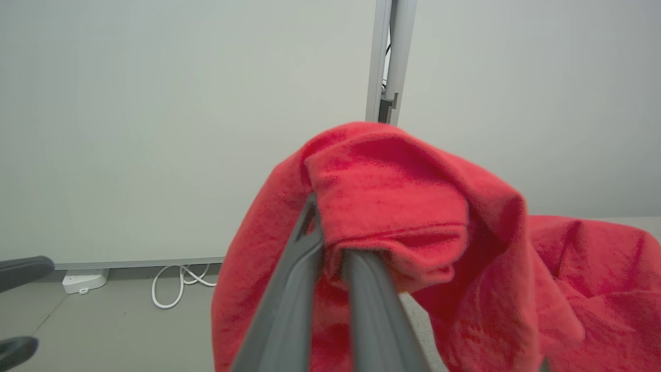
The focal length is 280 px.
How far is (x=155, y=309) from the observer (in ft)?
2.18

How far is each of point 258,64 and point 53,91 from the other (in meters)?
0.39

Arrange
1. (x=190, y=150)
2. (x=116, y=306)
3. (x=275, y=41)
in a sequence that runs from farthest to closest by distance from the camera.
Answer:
(x=116, y=306)
(x=190, y=150)
(x=275, y=41)

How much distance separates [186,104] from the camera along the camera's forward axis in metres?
0.55

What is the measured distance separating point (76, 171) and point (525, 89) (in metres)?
1.01

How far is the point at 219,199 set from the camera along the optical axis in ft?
2.13

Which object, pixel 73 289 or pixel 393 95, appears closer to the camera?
pixel 393 95

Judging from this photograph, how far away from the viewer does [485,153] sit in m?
0.69

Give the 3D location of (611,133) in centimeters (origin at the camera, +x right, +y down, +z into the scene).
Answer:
(75.9, -14.2, 70.3)

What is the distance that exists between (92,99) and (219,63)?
10.11 inches

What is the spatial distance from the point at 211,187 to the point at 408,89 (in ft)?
1.61

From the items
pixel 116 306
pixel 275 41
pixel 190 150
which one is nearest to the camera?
pixel 275 41

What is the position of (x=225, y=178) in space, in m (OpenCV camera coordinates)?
(-0.238, -0.017, 0.629)

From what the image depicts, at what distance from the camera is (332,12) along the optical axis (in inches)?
20.04

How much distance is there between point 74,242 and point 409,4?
36.17 inches

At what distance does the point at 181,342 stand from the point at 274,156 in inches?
17.92

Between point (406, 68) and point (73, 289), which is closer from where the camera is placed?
point (406, 68)

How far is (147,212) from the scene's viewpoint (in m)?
0.64

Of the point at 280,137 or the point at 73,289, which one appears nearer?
the point at 280,137

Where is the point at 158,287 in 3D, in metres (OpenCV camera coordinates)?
(-0.457, 0.269, 0.726)

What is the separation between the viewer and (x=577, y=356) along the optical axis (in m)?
0.17

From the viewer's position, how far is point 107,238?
2.161 feet

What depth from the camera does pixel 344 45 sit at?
1.763 feet
